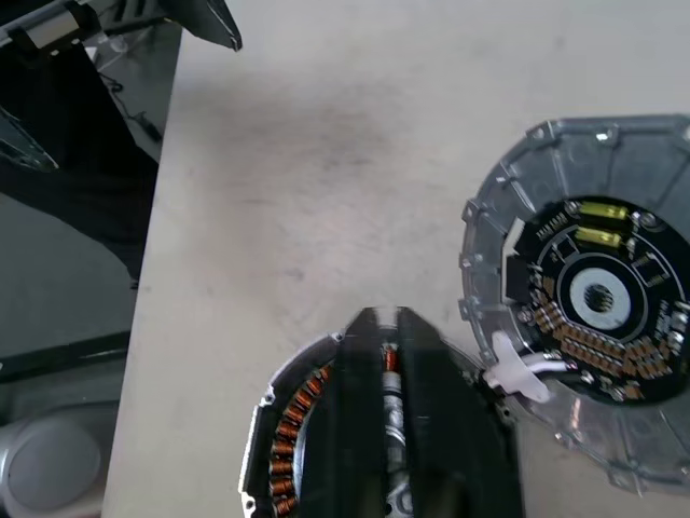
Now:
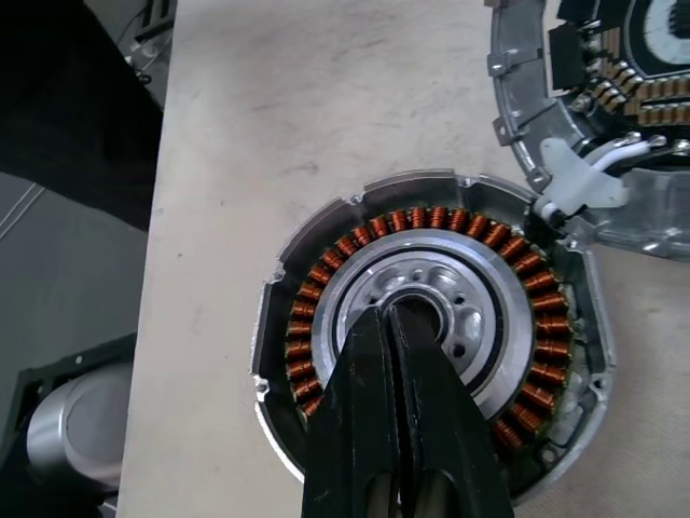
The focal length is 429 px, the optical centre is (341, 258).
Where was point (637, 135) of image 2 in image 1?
[560, 354]
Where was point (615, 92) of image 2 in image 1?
[547, 318]
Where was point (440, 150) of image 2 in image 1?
[410, 281]
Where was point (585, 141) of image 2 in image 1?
[525, 343]
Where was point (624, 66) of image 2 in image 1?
[555, 306]
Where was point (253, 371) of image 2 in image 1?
[243, 489]
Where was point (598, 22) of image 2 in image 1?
[541, 268]
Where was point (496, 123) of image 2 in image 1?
[460, 302]
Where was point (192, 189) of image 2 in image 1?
[182, 272]
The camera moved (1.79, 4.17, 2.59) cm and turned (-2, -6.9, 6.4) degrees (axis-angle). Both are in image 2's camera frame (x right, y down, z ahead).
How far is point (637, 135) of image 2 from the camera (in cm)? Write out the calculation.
In image 1: (560, 354)
Lens distortion: small
Corrected for the turn = (560, 354) rotated by (2, 6.9, -6.4) degrees = (637, 315)
Parallax in y = 315 - 135 = 180 px
Pixels from centre = 315 - 258 = 57 px
Depth = (focal length · move down - pixels from centre · move ahead) / parallax = (429 · 4.17 - 57 · 2.59) / 180 = (1788.93 - 147.63) / 180 = 1641.3 / 180 = 9.1 cm
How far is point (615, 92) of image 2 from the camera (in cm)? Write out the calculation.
In image 1: (547, 318)
Lens distortion: small
Corrected for the turn = (547, 318) rotated by (2, 6.9, -6.4) degrees = (619, 279)
Parallax in y = 279 - 92 = 187 px
Pixels from centre = 279 - 258 = 21 px
Depth = (focal length · move down - pixels from centre · move ahead) / parallax = (429 · 4.17 - 21 · 2.59) / 187 = (1788.93 - 54.39) / 187 = 1734.54 / 187 = 9.3 cm
